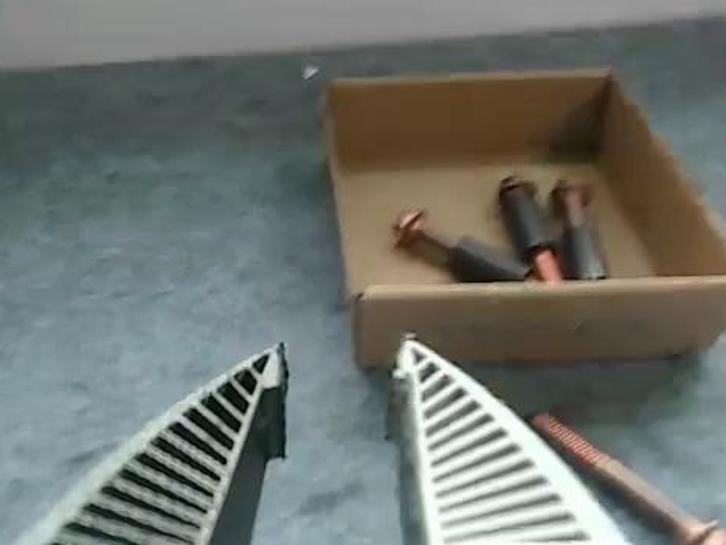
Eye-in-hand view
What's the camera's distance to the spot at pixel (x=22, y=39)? 43.6 centimeters
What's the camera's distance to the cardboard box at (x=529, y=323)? 27.7 centimeters
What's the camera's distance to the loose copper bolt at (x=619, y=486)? 25.9 centimeters
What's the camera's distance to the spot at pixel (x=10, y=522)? 24.9 centimeters
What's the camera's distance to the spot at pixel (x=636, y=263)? 34.3 centimeters
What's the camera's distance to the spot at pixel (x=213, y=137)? 40.5 centimeters
